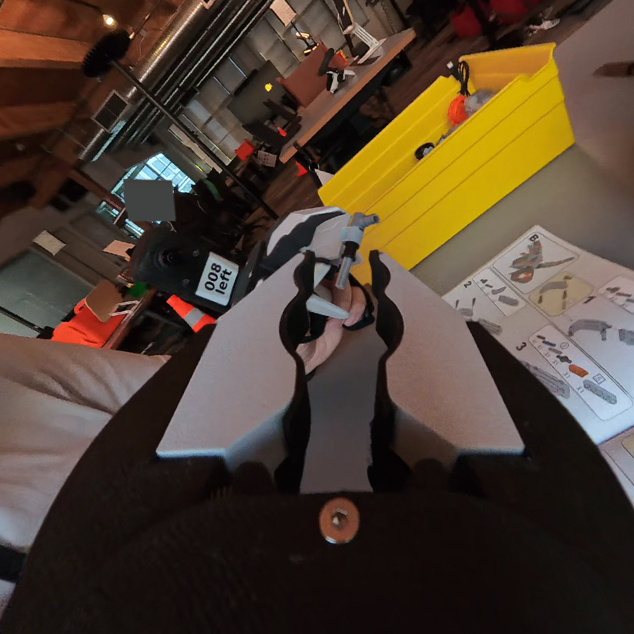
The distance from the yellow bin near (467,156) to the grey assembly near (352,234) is 24 cm.
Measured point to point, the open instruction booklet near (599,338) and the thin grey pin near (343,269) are 16 cm apart.
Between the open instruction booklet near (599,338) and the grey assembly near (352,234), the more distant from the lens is the open instruction booklet.
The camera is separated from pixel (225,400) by 8 cm.
